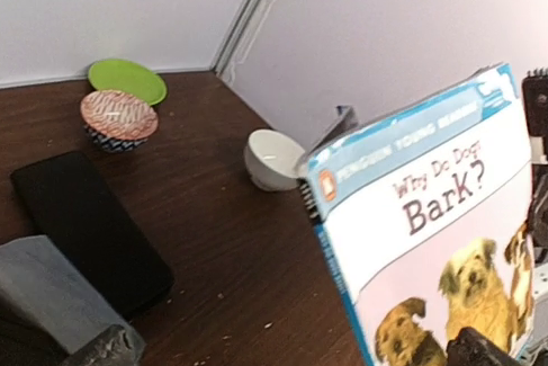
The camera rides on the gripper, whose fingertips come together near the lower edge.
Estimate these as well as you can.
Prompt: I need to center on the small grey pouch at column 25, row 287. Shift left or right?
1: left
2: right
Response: 1

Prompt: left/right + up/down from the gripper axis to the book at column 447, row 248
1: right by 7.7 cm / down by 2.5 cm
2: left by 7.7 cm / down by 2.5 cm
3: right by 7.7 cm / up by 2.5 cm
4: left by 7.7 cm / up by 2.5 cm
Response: 1

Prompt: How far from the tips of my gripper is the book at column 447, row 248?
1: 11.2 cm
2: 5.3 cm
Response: 1

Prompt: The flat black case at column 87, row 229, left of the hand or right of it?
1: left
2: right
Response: 1

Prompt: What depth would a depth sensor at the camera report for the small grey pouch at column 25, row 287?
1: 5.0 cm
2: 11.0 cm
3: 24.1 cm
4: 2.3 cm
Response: 3

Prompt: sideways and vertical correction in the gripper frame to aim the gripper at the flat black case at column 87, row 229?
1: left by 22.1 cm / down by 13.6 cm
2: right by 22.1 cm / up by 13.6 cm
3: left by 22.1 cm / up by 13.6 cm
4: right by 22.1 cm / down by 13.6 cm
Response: 1

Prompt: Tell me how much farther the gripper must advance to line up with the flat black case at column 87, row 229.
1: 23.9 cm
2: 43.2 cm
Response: 1

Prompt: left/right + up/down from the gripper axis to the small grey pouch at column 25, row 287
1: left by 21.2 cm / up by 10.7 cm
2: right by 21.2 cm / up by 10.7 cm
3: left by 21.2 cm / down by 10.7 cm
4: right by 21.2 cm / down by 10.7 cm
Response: 3

